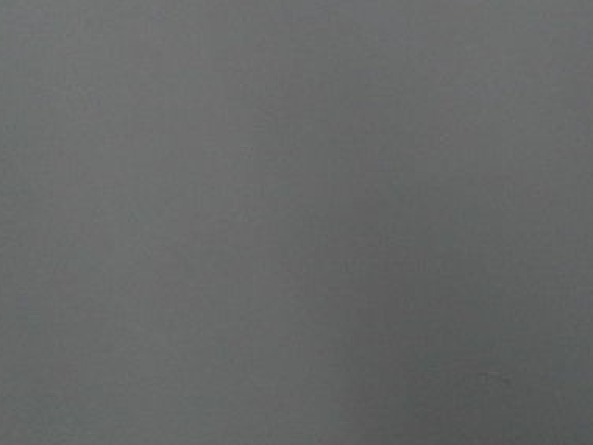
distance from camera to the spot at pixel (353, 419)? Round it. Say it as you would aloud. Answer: forty-three centimetres
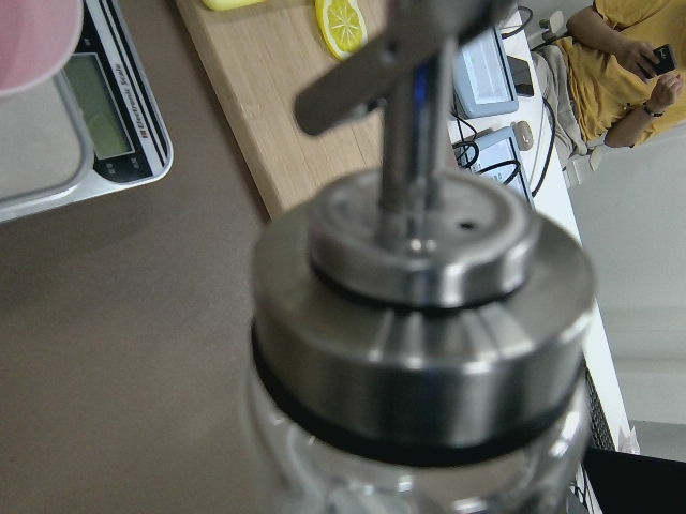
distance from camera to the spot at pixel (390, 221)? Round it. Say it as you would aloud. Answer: fifteen centimetres
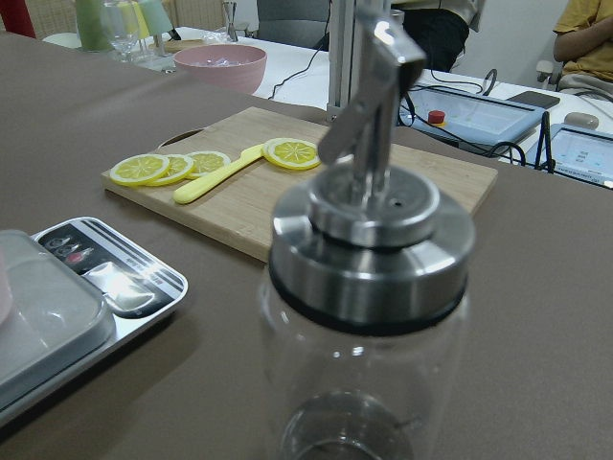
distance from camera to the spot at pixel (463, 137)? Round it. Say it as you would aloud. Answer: seventy-five centimetres
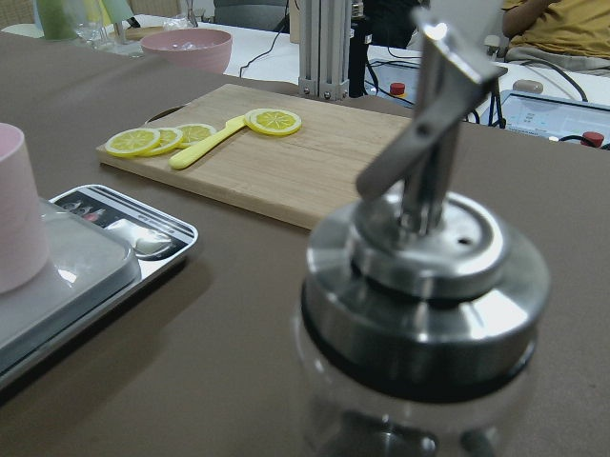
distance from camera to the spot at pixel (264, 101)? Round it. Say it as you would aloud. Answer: fifty-eight centimetres
